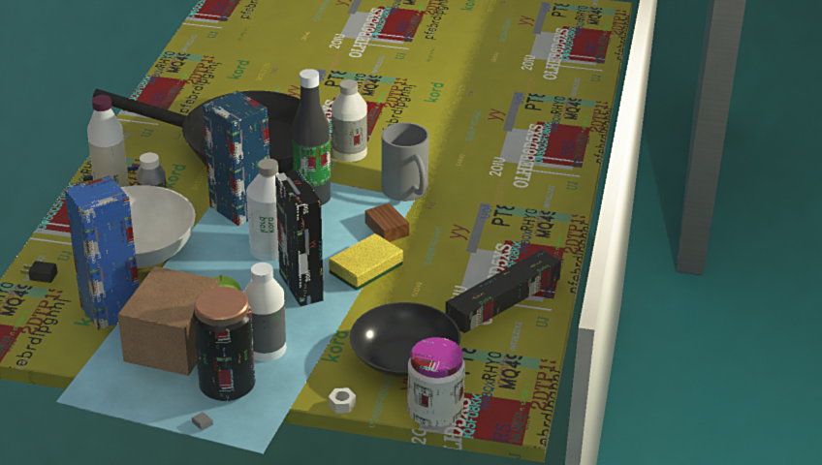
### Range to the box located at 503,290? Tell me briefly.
Looks like 7.4 feet.

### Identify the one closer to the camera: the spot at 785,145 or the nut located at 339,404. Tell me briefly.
the nut located at 339,404

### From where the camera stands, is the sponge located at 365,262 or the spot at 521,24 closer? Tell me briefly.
The sponge located at 365,262 is nearer.

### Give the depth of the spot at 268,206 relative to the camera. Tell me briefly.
7.6 feet, roughly.

